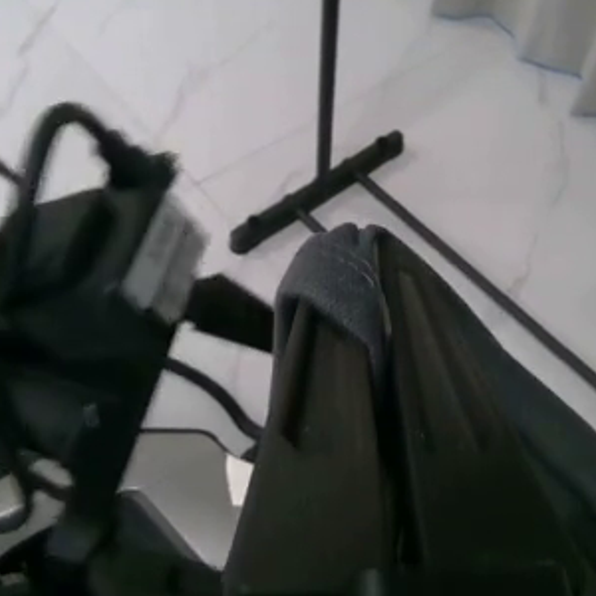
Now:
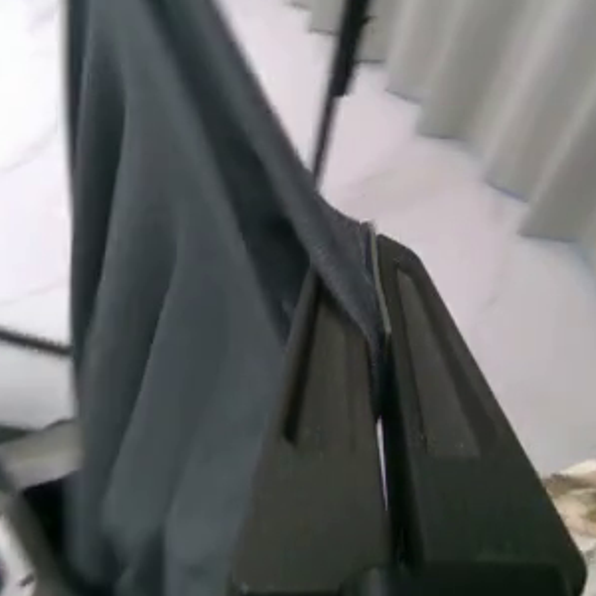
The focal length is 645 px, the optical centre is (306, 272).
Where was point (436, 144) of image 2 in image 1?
[458, 25]
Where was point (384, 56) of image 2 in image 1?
out of view
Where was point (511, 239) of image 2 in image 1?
[566, 121]
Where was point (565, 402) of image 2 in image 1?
out of view
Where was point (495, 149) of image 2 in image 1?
[533, 18]
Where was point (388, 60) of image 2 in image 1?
out of view
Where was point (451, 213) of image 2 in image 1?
[491, 103]
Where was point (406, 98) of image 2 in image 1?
out of view
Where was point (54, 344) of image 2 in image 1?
hidden
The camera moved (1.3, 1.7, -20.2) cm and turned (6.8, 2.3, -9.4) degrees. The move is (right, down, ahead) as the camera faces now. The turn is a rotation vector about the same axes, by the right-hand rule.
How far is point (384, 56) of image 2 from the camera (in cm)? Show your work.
Same point in image 1: out of view, so can't triangulate
Depth by eye ≈ 194.0 cm
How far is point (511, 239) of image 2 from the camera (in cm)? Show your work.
Same point in image 1: (566, 121)
Lens distortion: small
Corrected for the turn = (566, 121) rotated by (-6.8, -2.3, 9.4) degrees = (547, 242)
Shift in x = 547 - 511 = 36 px
Pixels from centre = 547 - 306 = 241 px
Depth = (focal length · move right - pixels from centre · move ahead) / shift = (645 · 1.3 - 241 · (-20.2)) / 36 = (838.5 - (-4868.2)) / 36 = 5706.7 / 36 = 158.5 cm
